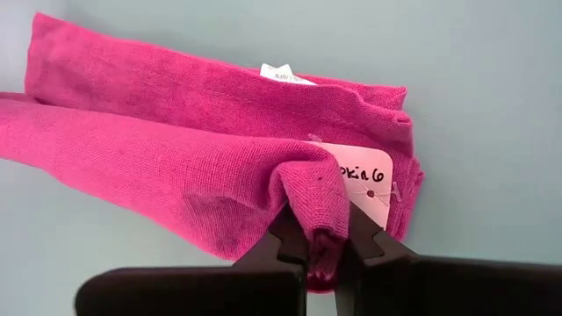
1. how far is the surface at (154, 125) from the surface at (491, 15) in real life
Roughly 14.0 centimetres.
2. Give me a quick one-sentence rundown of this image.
A dark gripper is pinching part of a bright pink cloth with white tags on it, lying on a plain grey-green surface.
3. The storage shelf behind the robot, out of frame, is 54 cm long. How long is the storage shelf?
54 cm
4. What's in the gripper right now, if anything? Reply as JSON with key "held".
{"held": "pink cloth"}
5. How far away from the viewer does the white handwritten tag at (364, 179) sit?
The camera is 10.3 centimetres from the white handwritten tag at (364, 179).
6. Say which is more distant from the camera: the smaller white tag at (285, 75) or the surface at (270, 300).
Probably the smaller white tag at (285, 75).
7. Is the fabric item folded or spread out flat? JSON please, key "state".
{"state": "folded"}
